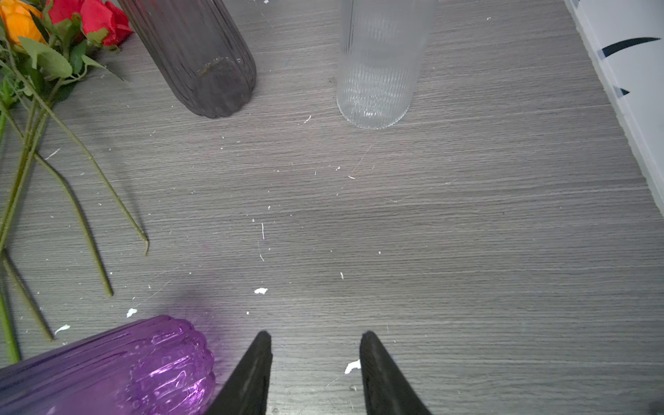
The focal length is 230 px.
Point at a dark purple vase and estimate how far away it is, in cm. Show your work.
Position in the image: (190, 35)
Edges: (158, 67), (233, 21)
Size in pixels = sqrt((233 - 158)**2 + (67 - 21)**2) = 88 px
Actual size ~ 8.6 cm
Distance = focal length * actual size / size in pixels = 230 * 8.6 / 88 = 22.5 cm
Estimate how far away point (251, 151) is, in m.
0.276
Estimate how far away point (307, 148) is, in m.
0.268
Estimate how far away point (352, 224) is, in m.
0.237
